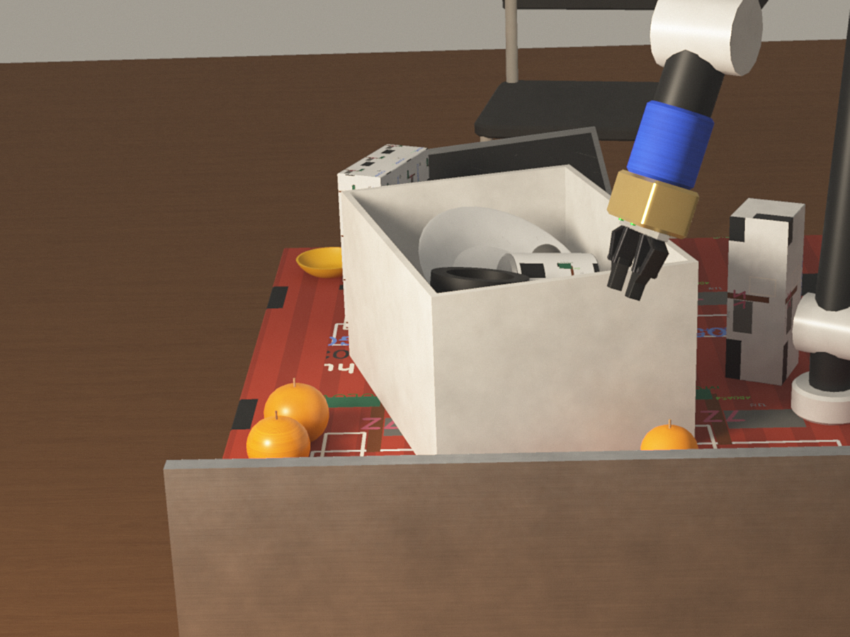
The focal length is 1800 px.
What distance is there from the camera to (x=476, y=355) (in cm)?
190.5

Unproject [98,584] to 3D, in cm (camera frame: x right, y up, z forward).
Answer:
(-54.8, -44.6, 301.9)

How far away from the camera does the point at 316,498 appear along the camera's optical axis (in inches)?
68.05

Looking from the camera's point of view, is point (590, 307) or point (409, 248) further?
point (409, 248)

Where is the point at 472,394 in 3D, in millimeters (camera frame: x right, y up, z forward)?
(50, -81, 1919)

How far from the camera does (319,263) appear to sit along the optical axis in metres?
2.622

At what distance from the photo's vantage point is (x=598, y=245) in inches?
87.08

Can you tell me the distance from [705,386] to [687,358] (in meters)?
0.208

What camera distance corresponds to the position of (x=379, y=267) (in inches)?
81.87

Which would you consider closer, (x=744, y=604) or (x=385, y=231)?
(x=744, y=604)

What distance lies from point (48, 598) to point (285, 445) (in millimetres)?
1180

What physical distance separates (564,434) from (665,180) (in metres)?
0.495

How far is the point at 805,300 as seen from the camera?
205.6 centimetres

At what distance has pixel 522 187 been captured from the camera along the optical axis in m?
2.284

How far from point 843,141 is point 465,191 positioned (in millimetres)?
492

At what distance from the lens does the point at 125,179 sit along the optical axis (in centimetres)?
524.2

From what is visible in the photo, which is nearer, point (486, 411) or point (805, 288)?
point (486, 411)
